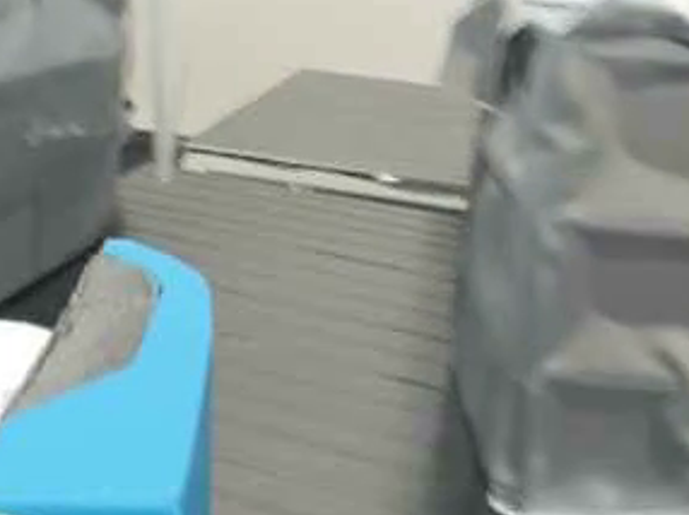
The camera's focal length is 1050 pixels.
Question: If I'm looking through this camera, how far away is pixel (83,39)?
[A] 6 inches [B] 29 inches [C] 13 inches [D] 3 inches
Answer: C

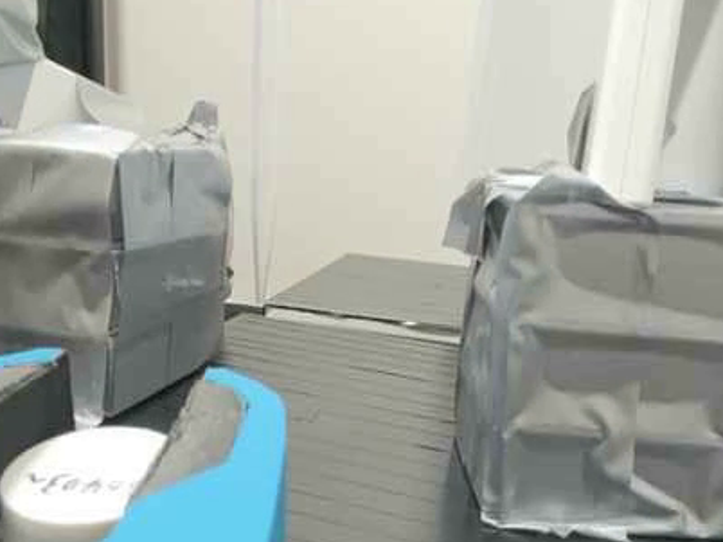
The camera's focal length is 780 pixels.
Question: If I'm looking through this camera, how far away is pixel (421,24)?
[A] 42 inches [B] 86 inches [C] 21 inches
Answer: A

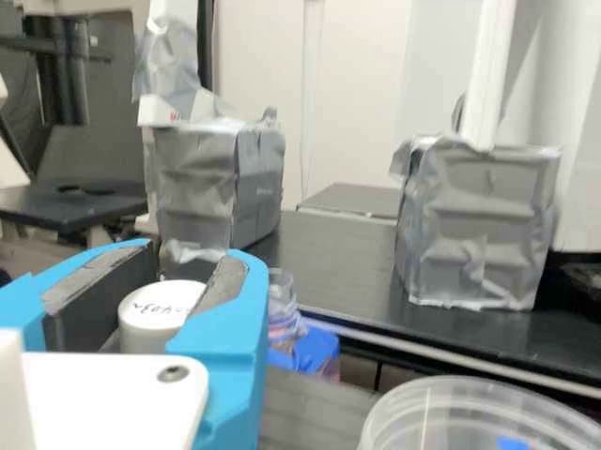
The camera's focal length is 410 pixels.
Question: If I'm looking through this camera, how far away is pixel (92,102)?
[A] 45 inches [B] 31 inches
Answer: A

